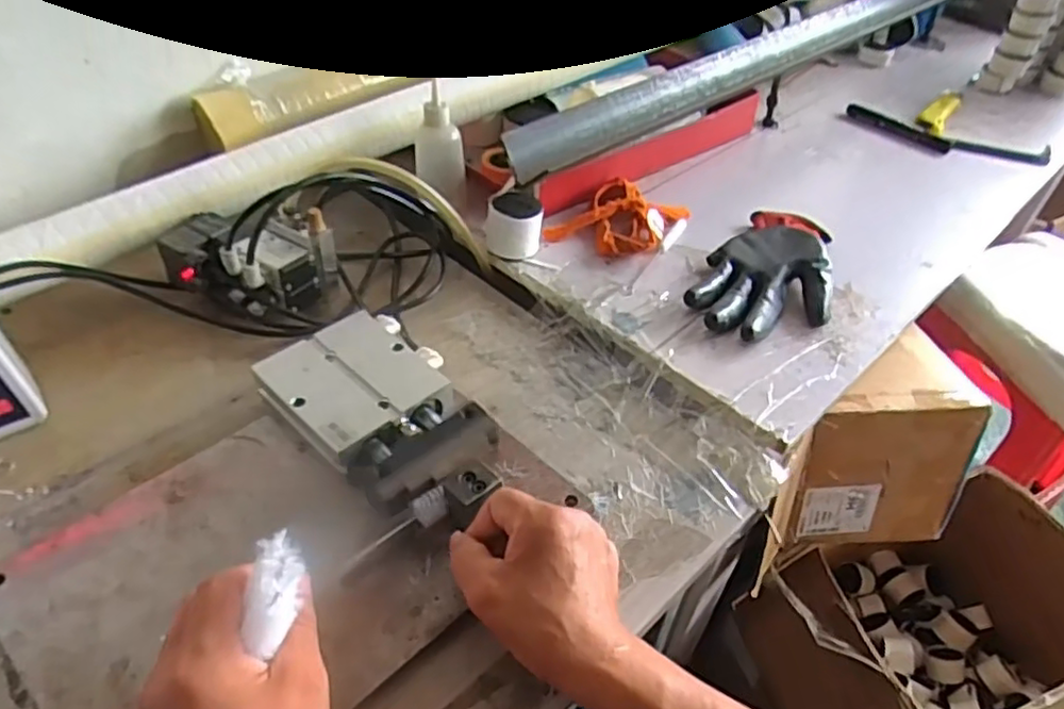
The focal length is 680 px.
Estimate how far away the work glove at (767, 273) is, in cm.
64.2
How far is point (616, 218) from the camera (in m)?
0.676
